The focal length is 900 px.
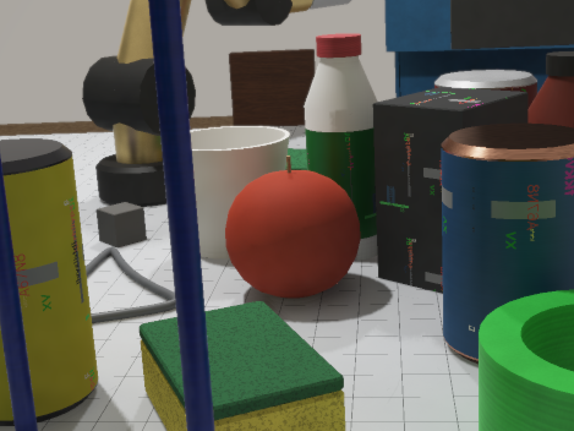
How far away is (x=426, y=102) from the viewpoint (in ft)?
1.75

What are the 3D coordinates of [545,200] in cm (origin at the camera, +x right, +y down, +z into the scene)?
(11.8, -0.7, 41.0)

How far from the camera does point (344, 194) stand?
1.760 ft

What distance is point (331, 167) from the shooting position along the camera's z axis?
1.946ft

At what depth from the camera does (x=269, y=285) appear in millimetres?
525

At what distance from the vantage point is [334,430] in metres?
0.37

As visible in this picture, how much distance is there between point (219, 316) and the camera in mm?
433

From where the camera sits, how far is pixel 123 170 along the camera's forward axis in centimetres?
77.0

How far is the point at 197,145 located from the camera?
670 millimetres

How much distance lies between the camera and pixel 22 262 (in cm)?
39.1
